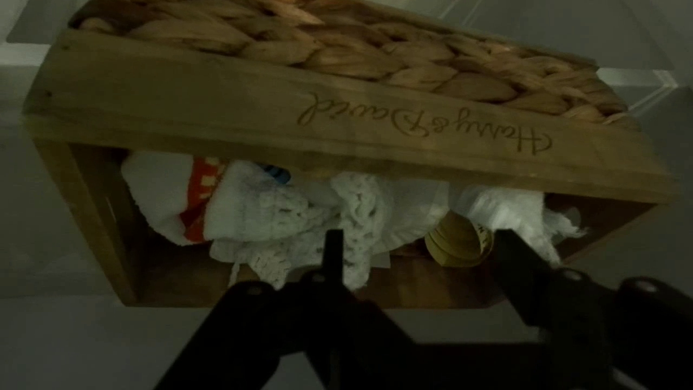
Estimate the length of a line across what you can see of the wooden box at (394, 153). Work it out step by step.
Actual size ≈ 29.1 cm
Edge pixels: (40, 153), (652, 153)
Size in the image = 652 - 40 = 612 px
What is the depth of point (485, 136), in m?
0.187
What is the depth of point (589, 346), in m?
0.085
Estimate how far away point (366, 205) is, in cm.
19.8
